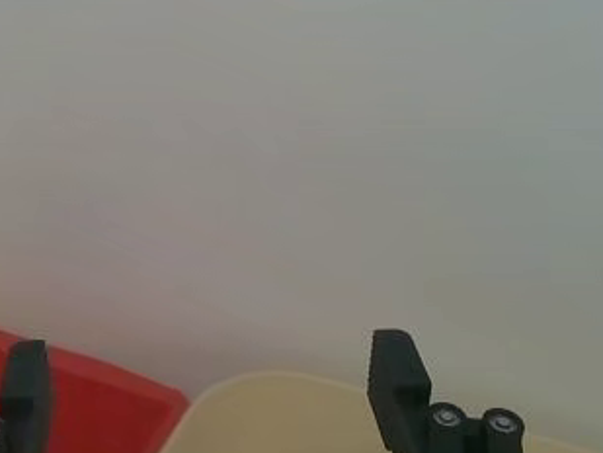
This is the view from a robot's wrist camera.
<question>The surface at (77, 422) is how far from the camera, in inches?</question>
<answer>15.4 in</answer>
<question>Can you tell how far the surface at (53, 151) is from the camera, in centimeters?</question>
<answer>42.4 cm</answer>
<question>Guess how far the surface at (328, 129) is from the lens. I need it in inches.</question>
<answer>15.0 in</answer>
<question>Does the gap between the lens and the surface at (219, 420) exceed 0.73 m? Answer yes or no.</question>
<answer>no</answer>
